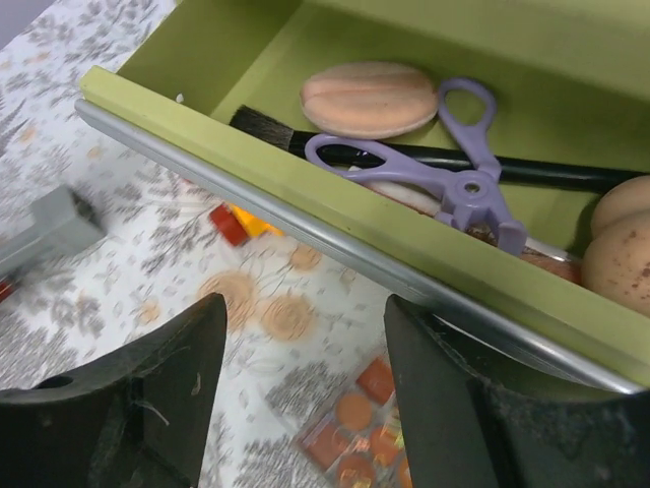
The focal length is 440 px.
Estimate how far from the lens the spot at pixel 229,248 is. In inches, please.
11.1
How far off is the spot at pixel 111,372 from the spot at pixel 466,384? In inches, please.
2.5
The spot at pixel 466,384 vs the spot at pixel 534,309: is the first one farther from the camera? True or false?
false
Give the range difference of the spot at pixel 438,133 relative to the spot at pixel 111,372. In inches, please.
5.5
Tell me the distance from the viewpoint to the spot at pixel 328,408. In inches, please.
9.1
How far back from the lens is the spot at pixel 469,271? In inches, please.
4.7
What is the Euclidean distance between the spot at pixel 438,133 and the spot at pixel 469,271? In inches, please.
4.6
